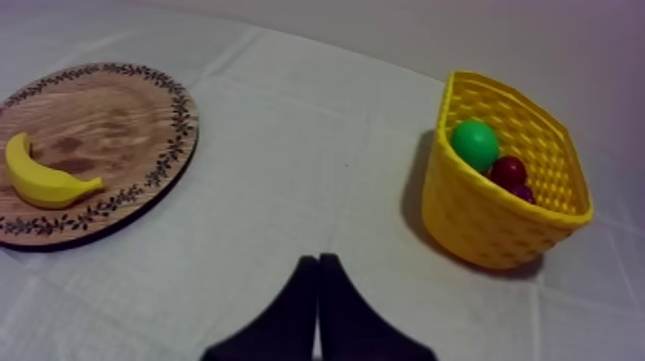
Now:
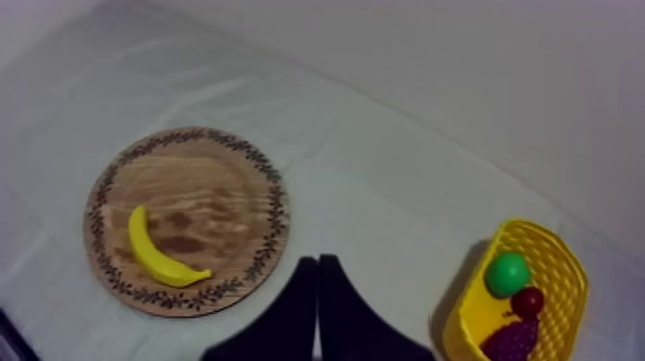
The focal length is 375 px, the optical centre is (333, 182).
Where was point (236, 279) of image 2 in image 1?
[135, 187]
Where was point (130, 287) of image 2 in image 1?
[2, 220]
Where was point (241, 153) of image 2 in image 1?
[139, 76]
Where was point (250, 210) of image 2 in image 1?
[151, 121]
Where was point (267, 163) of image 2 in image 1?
[168, 79]
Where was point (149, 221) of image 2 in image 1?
[32, 149]
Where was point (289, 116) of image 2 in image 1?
[190, 48]
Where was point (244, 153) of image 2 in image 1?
[142, 75]
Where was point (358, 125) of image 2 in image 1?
[265, 48]
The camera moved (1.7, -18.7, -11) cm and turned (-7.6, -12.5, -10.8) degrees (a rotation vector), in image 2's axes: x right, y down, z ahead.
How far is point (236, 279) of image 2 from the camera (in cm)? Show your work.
In image 1: (135, 187)
Lens distortion: too large to triangulate
Depth by eye ~ 44.5 cm
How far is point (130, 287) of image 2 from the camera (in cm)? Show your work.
In image 1: (2, 220)
Lens distortion: too large to triangulate
Depth by eye ~ 41.1 cm
